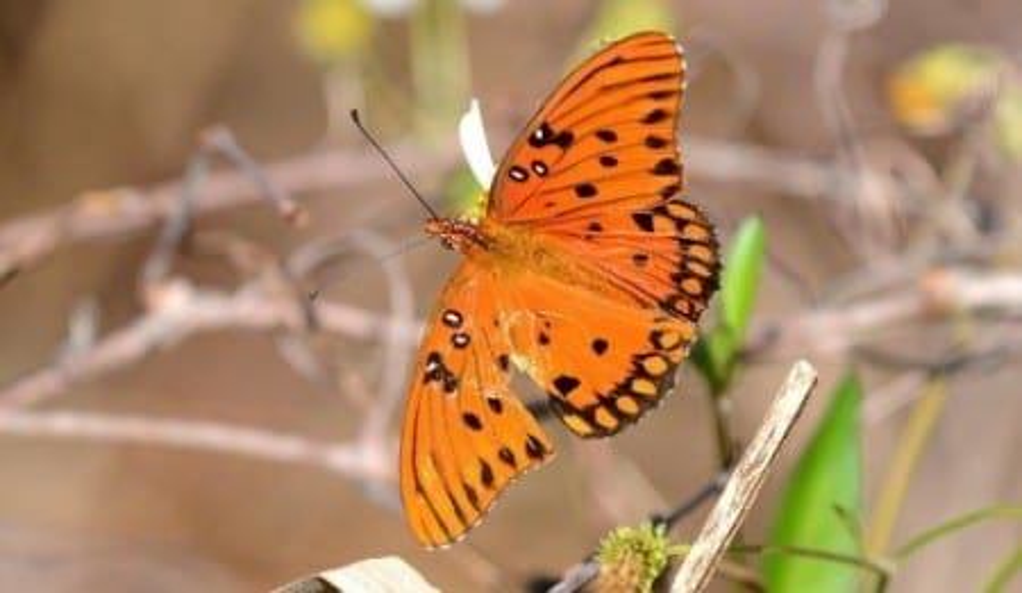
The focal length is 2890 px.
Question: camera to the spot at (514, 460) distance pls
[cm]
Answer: 34.4 centimetres

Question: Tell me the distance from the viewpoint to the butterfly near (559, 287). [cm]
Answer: 36.8 centimetres

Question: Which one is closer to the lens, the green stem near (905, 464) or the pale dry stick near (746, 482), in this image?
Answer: the pale dry stick

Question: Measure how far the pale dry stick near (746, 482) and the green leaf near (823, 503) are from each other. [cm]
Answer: 8.4 centimetres

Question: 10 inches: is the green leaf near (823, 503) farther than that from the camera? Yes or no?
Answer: yes

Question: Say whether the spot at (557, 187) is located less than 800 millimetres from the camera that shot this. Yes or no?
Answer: yes

